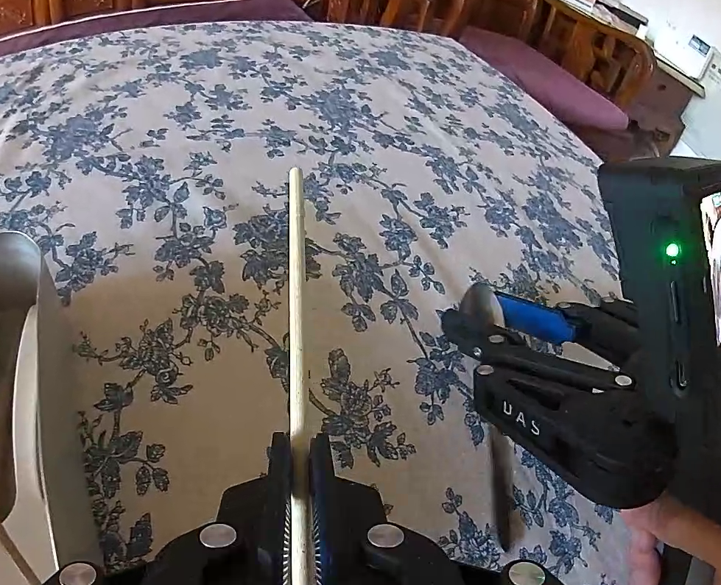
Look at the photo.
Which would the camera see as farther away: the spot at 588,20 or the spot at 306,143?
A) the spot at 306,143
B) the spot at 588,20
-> B)
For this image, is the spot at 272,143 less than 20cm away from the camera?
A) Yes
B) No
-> B)
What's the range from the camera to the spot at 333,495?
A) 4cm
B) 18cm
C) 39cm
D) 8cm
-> D)
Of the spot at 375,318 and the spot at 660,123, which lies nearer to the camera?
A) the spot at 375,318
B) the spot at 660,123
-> A)
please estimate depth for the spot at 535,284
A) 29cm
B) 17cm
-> A)
